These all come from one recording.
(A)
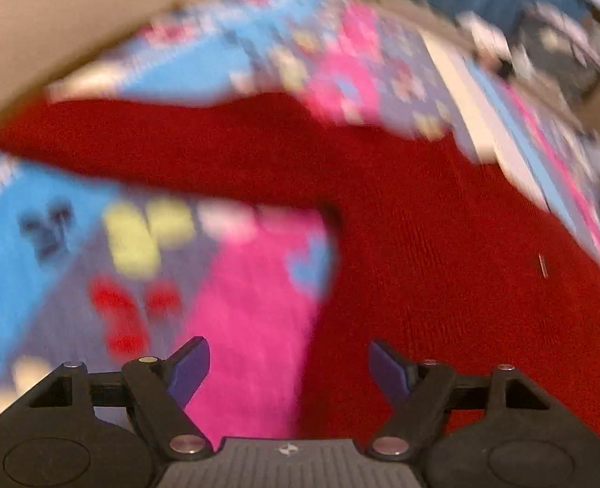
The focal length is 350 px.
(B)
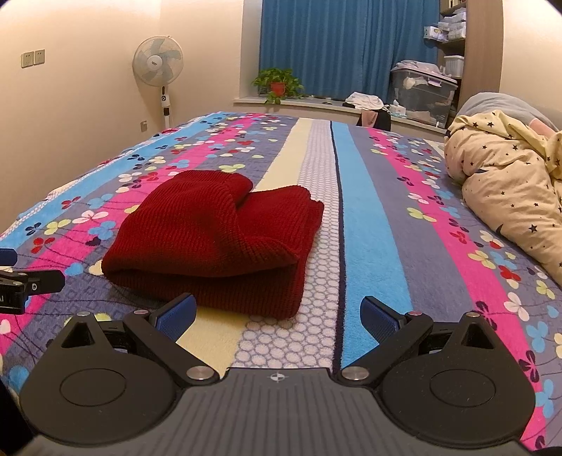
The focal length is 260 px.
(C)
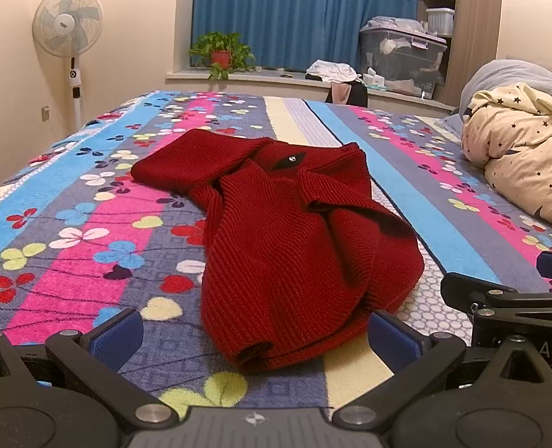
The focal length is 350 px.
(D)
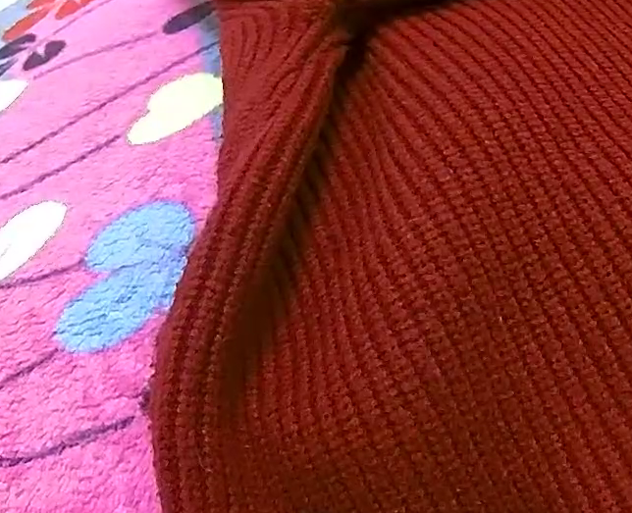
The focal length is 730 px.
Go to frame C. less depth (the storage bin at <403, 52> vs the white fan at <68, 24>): the white fan
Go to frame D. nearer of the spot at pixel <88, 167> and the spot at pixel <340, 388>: the spot at pixel <340, 388>
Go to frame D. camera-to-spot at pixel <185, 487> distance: 15.1 cm
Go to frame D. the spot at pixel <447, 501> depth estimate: 14.3 cm
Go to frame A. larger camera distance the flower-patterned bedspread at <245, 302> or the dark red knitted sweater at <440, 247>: the dark red knitted sweater
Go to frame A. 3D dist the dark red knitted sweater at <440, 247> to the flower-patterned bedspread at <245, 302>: 20.0 cm
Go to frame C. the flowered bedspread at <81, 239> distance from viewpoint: 43.2 cm
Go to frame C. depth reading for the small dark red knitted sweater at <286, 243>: 42.4 cm
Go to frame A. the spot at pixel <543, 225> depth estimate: 44.1 cm
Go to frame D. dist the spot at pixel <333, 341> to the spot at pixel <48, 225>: 14.6 cm
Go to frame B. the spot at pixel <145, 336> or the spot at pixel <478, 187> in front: the spot at pixel <145, 336>
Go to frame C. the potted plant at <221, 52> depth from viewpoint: 212.0 cm
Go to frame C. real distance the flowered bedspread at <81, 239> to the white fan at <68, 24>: 176.3 cm
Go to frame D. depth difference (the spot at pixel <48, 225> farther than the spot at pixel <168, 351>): 9.6 cm
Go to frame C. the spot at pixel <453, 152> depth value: 118.5 cm
